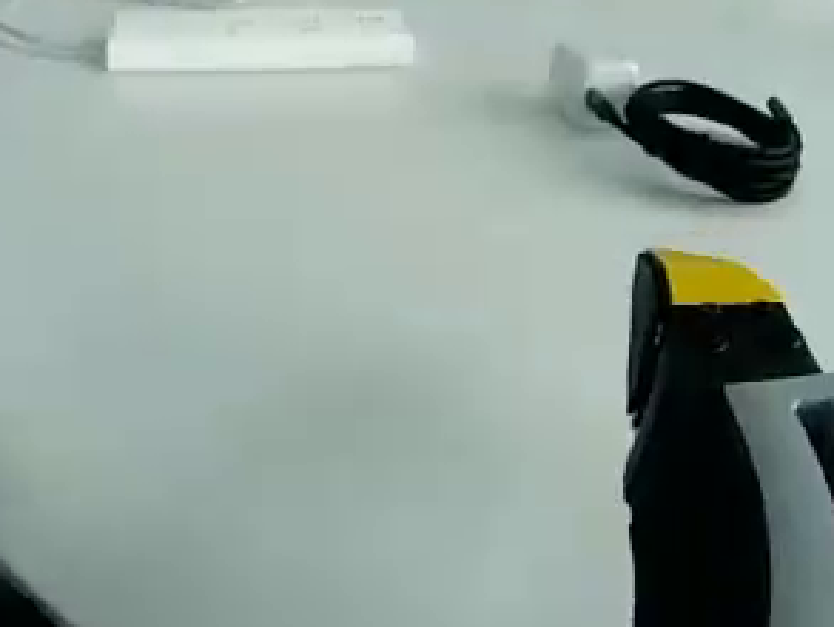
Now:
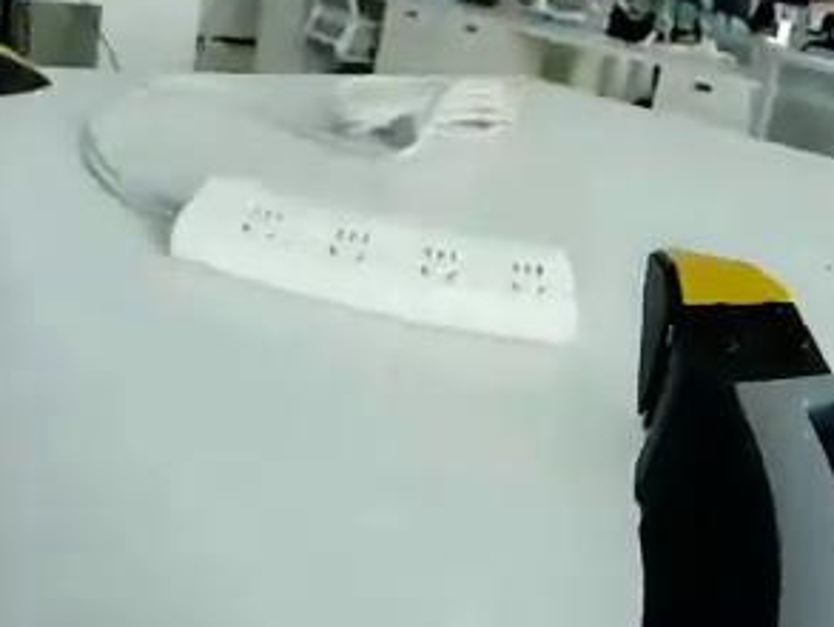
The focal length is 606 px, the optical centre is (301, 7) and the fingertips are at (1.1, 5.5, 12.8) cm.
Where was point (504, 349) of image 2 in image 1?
[370, 77]
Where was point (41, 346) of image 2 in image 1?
[15, 166]
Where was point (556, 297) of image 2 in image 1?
[396, 34]
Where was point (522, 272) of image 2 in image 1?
[366, 21]
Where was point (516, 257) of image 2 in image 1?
[359, 14]
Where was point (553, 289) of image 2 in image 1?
[393, 29]
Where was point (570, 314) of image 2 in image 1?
[409, 44]
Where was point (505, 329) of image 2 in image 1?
[365, 60]
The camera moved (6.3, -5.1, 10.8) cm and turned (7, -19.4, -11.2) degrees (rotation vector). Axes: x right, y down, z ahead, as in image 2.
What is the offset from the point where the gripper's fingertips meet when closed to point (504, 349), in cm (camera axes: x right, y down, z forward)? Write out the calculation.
Same point in image 1: (370, 77)
Lens distortion: too large to triangulate
Depth by eye ~ 24.7 cm
Right of the camera ~ 9.8 cm
Down from the camera ~ 16.5 cm
Offset = (right, down, depth) - fingertips = (9.8, 16.5, 24.7) - (1.1, 5.5, 12.8) = (8.7, 11.0, 11.9) cm
Would the fingertips close on that exact spot? no
